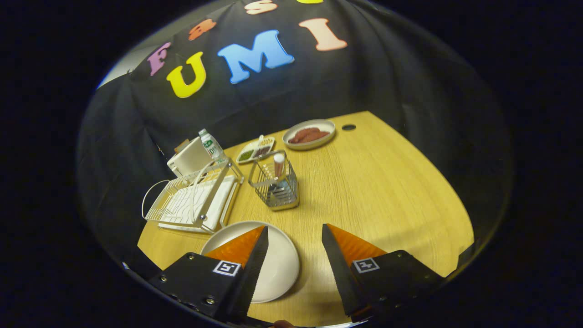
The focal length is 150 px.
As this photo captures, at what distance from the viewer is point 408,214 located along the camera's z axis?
18.7 centimetres

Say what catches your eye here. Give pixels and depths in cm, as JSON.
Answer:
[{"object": "basket", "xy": [275, 187], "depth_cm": 31.0}, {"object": "table", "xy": [373, 182], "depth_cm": 27.1}, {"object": "plate", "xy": [278, 262], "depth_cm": 19.7}]

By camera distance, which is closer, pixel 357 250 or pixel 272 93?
pixel 357 250

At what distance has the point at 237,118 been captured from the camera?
2.148 ft

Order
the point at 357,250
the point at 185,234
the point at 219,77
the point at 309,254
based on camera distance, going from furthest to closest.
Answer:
the point at 219,77
the point at 185,234
the point at 309,254
the point at 357,250

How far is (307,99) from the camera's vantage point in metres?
0.60

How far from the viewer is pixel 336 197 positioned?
0.28 metres

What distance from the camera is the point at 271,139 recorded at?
1.881 ft

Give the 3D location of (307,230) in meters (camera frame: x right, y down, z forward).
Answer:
(0.021, 0.119, 0.237)

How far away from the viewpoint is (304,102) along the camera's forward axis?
0.61 metres

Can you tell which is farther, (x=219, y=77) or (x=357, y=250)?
(x=219, y=77)

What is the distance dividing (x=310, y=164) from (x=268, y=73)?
1.652ft

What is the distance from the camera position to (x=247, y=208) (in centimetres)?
32.3

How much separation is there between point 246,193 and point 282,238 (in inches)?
7.46

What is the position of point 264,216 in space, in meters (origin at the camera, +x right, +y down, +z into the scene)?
(-0.064, 0.110, 0.292)

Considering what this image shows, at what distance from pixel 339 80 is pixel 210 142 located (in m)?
0.61

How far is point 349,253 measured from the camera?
3.30 inches

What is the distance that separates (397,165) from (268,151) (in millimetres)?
386
